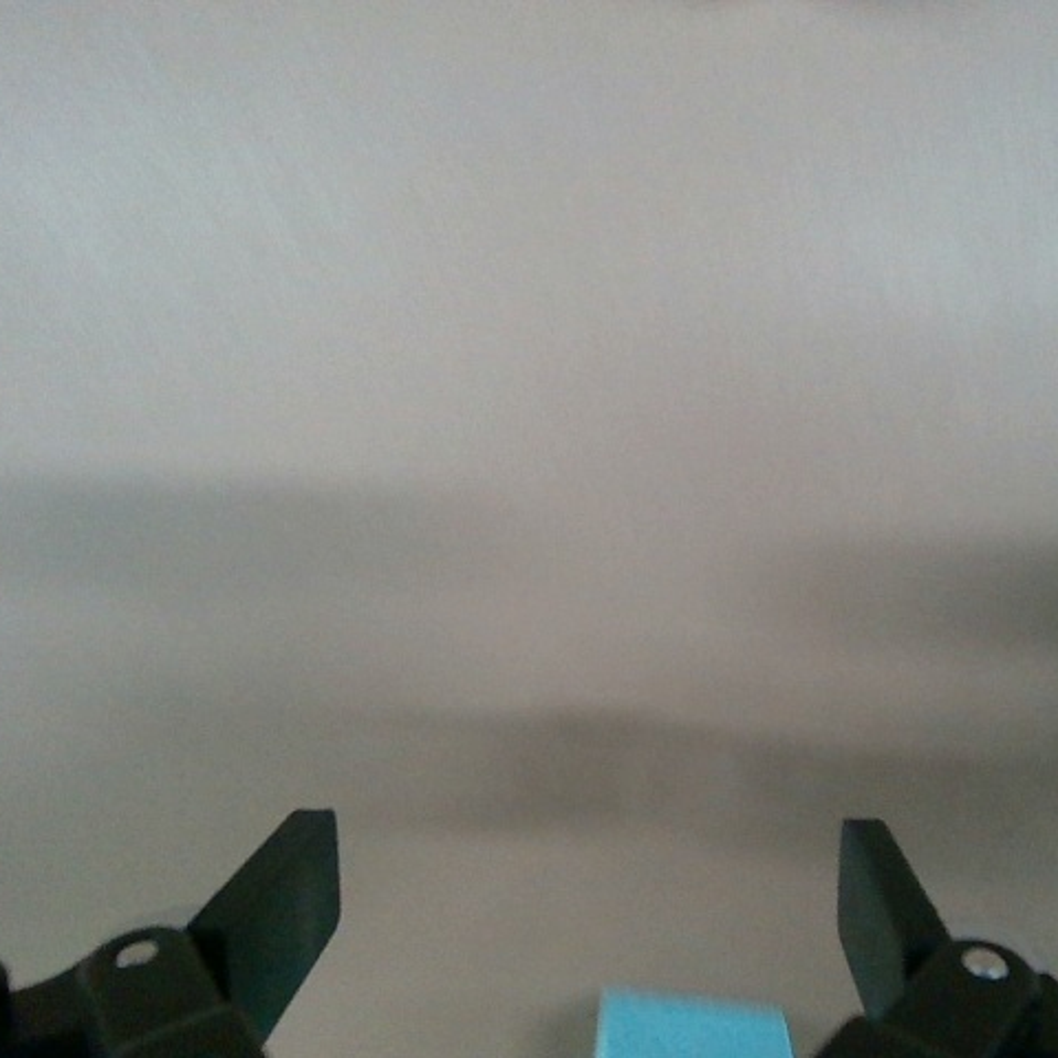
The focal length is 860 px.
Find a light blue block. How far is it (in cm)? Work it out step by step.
Pixel: (640, 1023)
Endpoints: (598, 1023), (785, 1023)
Apparent span = 785 - 598 = 187 px
Real span ~ 6.0 cm
Depth = focal length * real span / apparent span = 860 * 6.0 / 187 = 27.6 cm
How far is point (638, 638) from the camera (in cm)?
25.1
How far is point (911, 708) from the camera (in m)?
0.255
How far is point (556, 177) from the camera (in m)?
0.228
